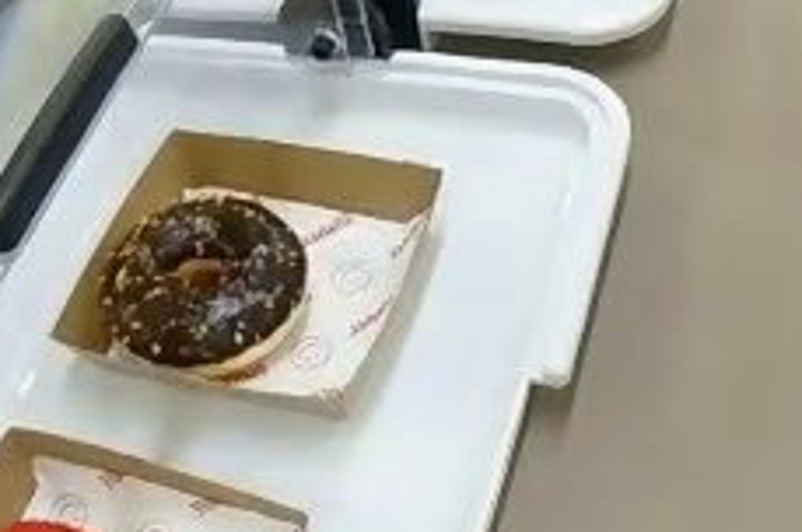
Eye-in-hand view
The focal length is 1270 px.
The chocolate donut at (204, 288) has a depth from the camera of 21.5 inches.
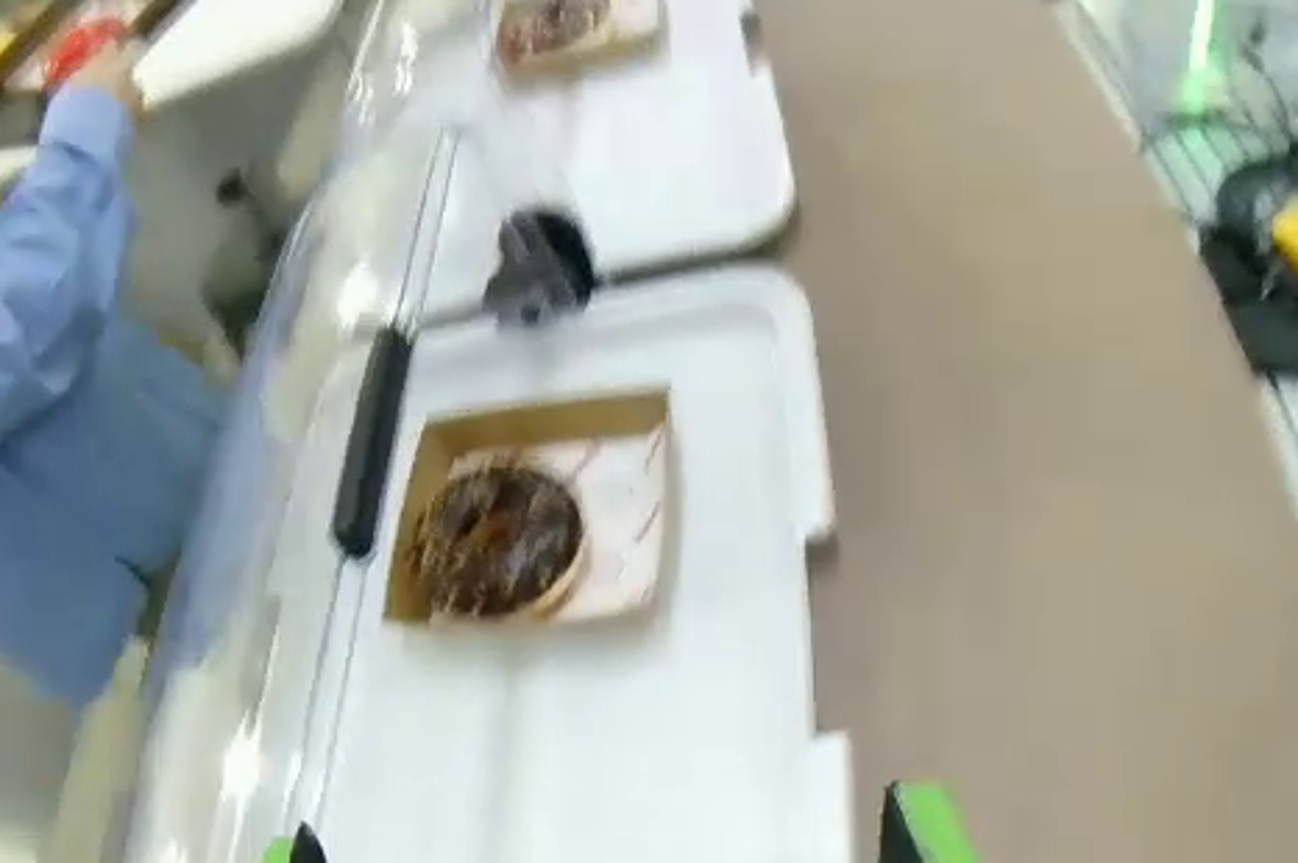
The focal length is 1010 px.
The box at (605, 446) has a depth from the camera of 21.5 inches.
